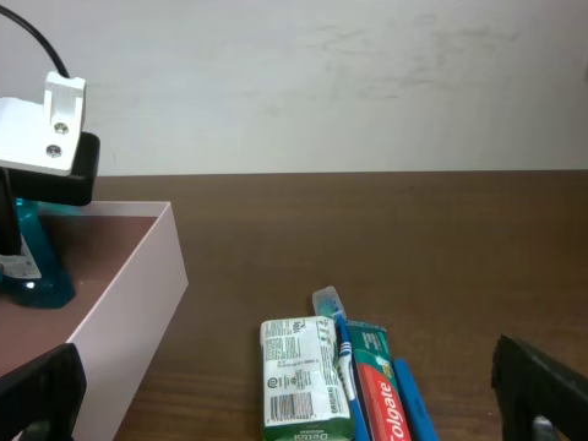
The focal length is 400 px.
Need depth of the spot at x=189, y=363 from the camera. Measure in mm. Reply in plain English. Answer: In camera coordinates, the spot at x=189, y=363 has a depth of 310 mm.
Between the spot at x=79, y=141 and the spot at x=180, y=238, how far is it? Measure in mm. Reply in plain English. Answer: The real-world distance between the spot at x=180, y=238 and the spot at x=79, y=141 is approximately 261 mm.
the depth at the spot at x=538, y=371? Measure in mm. Reply in plain English. Answer: The spot at x=538, y=371 appears at a camera distance of 79 mm.
The spot at x=445, y=165 vs the spot at x=391, y=293: is the first one nearer the camera? Answer: no
Need the farther of the spot at x=180, y=238 and the spot at x=243, y=72 from the camera. Reply in plain English. Answer: Given the spot at x=180, y=238 and the spot at x=243, y=72, the farther one from the lens is the spot at x=243, y=72.
does the spot at x=79, y=141 sit further than 150 mm away from the lens Answer: yes
